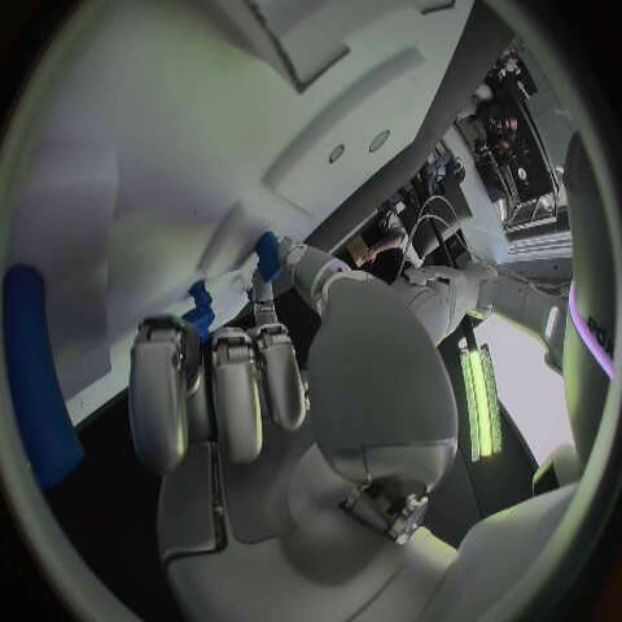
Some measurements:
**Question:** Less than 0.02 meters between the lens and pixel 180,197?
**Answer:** No.

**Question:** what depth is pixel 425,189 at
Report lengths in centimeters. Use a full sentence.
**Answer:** The estimated depth of pixel 425,189 from the camera is 49.1 centimeters.

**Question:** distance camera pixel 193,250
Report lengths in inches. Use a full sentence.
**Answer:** Pixel 193,250 has a depth from the camera of 3.4 inches.

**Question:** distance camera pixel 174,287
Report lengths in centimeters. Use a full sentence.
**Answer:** From where the picture was taken, pixel 174,287 is about 9.6 centimeters away.

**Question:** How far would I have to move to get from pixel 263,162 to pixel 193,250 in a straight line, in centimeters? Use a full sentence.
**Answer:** The actual distance between pixel 263,162 and pixel 193,250 is close to 5.5 centimeters.

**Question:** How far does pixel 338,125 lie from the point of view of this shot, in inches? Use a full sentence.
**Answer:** Along the camera's viewing axis, pixel 338,125 is 2.8 inches out.

